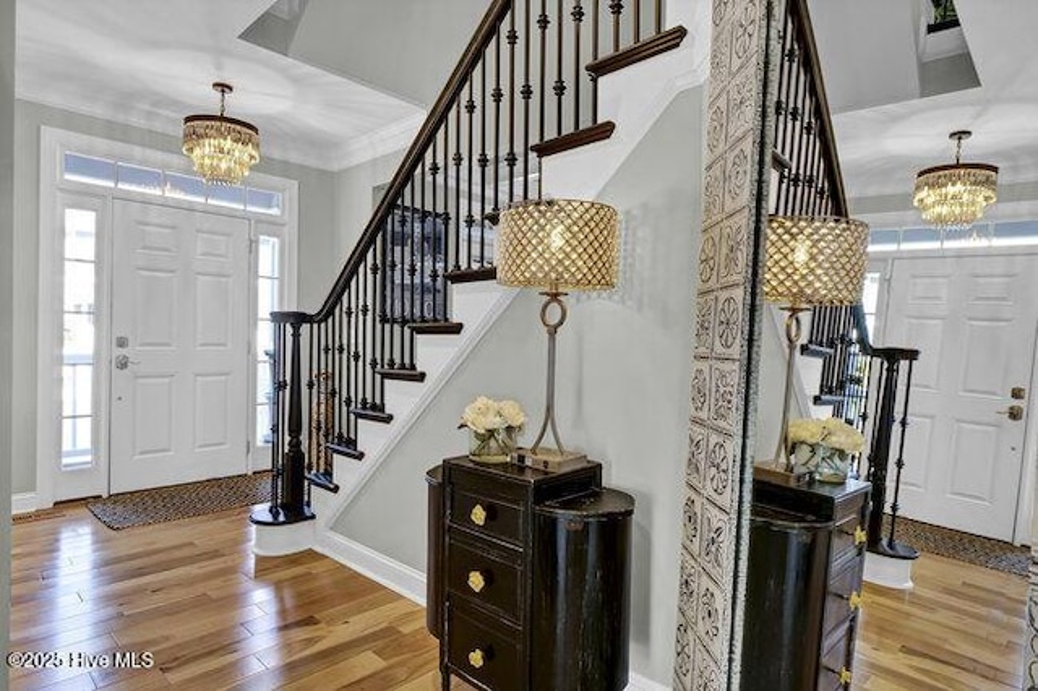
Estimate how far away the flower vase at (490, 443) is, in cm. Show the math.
Edge pixels: (471, 445), (517, 445)
True size ~ 14.7 cm
Apparent size = 517 - 471 = 46 px
Focal length ~ 570 px
Distance from the camera = focal length * true size / apparent size = 570 * 14.7 / 46 = 182.2 cm
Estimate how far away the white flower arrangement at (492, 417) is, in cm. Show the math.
Edge pixels: (462, 412), (525, 421)
True size ~ 20.1 cm
Apparent size = sqrt((525 - 462)**2 + (421 - 412)**2) = 64 px
Distance from the camera = focal length * true size / apparent size = 570 * 20.1 / 64 = 179.0 cm
